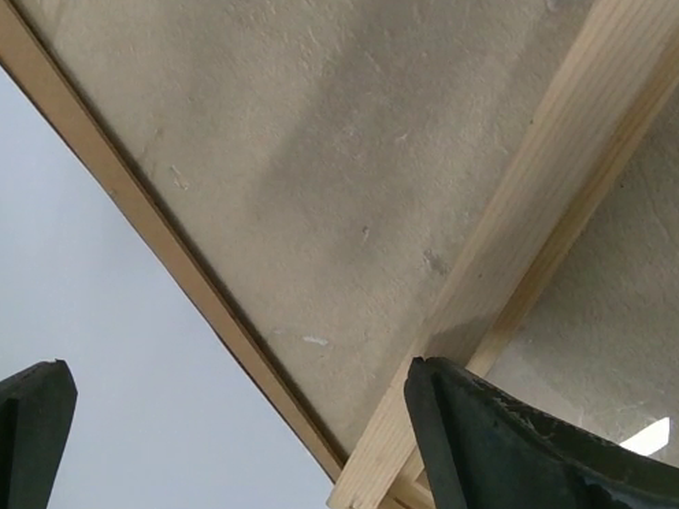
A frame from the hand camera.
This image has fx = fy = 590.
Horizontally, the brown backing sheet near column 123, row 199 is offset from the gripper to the left.
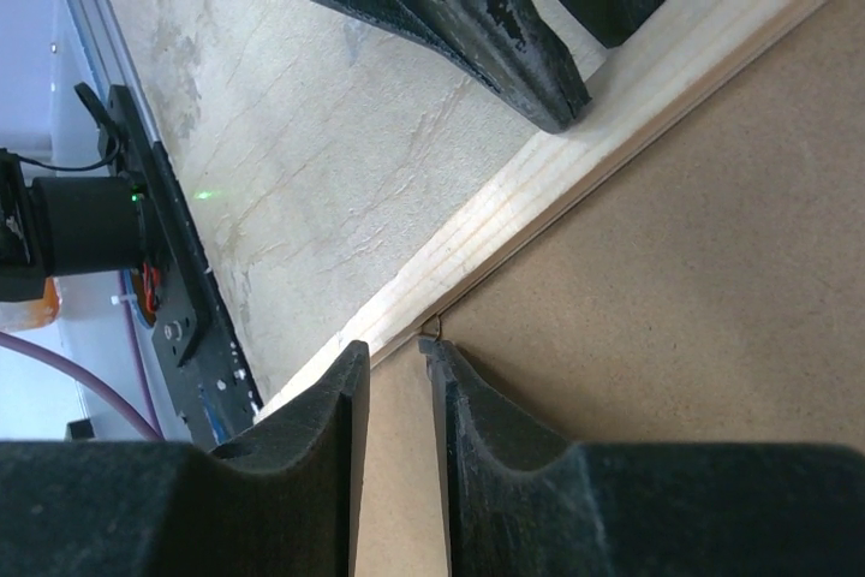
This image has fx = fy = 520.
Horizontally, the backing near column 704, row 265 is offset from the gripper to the right.
